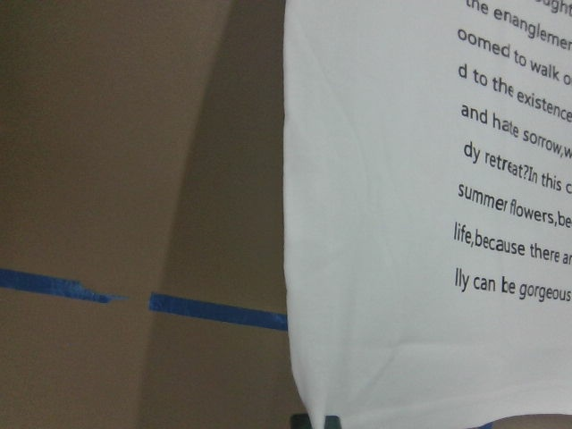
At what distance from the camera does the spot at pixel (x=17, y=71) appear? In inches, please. Roughly 8.5 inches.
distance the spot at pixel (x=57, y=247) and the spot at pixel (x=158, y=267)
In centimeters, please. Roughly 5.1 centimeters.
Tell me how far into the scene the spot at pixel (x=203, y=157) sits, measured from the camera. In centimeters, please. Roughly 23.6 centimeters.
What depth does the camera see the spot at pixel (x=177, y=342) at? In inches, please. Roughly 9.0 inches.
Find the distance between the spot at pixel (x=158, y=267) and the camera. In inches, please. Roughly 9.1 inches.
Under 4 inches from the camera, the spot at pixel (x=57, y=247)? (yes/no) No.
